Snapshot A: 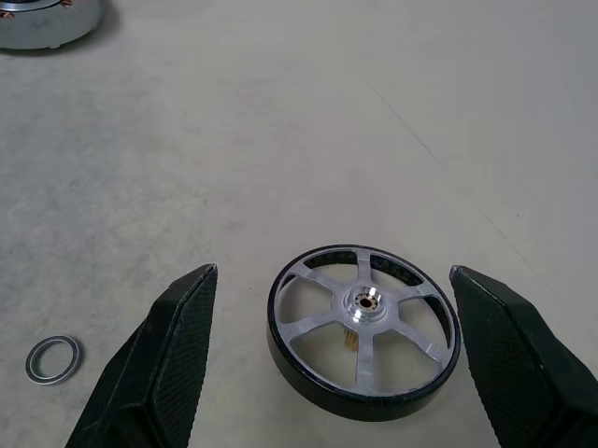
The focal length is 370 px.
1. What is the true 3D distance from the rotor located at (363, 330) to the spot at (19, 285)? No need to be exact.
Approx. 14 cm
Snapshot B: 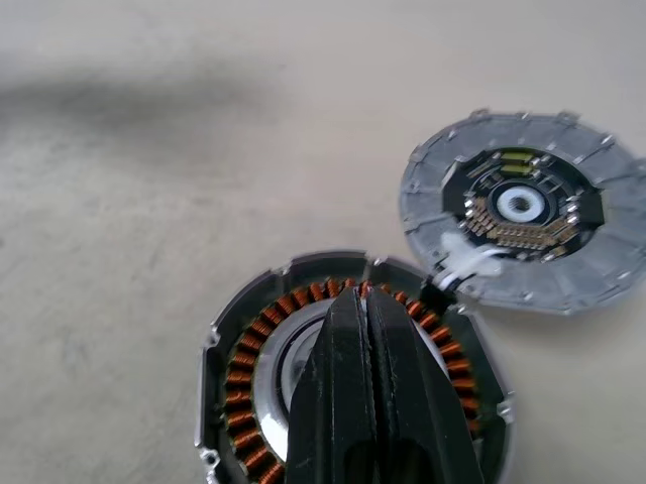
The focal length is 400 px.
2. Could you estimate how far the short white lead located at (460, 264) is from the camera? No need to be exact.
Approx. 14 cm
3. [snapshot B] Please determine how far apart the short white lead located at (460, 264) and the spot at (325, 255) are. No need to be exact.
Approx. 5 cm
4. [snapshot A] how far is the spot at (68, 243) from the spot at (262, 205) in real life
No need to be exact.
Approx. 9 cm
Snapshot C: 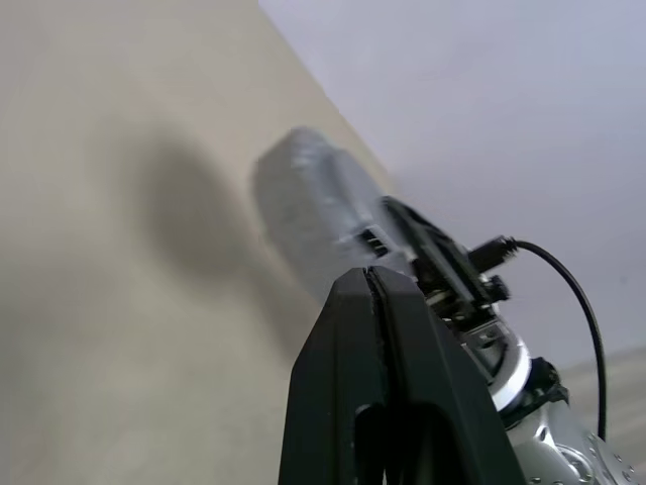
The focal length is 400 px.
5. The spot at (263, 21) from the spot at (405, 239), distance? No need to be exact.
Approx. 50 cm
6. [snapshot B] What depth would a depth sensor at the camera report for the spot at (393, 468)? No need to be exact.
Approx. 6 cm
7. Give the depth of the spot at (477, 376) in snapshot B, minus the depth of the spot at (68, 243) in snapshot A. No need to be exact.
-5 cm
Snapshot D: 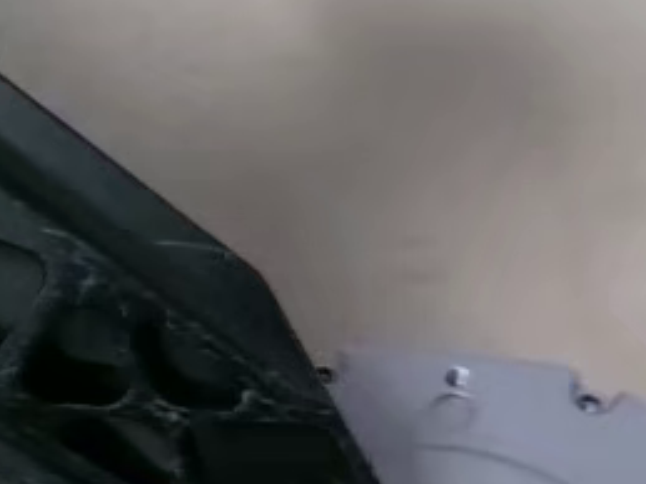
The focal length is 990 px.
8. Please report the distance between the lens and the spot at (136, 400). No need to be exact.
Approx. 8 cm
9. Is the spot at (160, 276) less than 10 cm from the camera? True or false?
True
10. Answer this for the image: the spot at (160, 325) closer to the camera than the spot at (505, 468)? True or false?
True
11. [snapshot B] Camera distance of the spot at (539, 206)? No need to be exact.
Approx. 15 cm
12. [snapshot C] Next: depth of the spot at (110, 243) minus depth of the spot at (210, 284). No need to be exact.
Approx. -5 cm
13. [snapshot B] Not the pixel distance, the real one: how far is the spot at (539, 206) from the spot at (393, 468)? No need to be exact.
Approx. 12 cm
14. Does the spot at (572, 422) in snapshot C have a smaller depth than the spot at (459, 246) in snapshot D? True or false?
False
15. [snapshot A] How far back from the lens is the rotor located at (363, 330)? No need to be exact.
Approx. 13 cm
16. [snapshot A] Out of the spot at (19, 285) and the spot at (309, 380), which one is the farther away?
The spot at (19, 285)
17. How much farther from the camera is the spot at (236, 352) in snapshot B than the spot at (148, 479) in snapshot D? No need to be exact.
4 cm
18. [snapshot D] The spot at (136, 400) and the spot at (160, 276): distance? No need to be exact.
Approx. 1 cm
